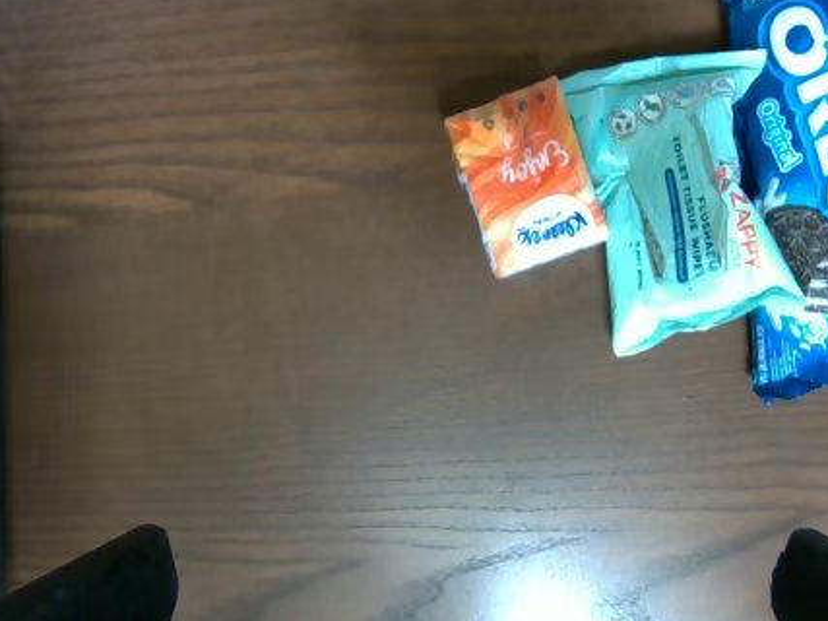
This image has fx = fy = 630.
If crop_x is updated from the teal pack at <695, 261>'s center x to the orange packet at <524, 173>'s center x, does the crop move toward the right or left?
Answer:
Left.
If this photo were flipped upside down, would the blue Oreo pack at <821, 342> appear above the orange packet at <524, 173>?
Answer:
Yes.
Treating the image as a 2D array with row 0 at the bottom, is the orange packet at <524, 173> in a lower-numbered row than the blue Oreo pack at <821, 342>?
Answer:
No.
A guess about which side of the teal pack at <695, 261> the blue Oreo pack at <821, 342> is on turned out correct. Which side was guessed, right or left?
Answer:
Right.
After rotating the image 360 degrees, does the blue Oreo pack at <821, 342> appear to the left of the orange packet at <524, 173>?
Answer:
No.
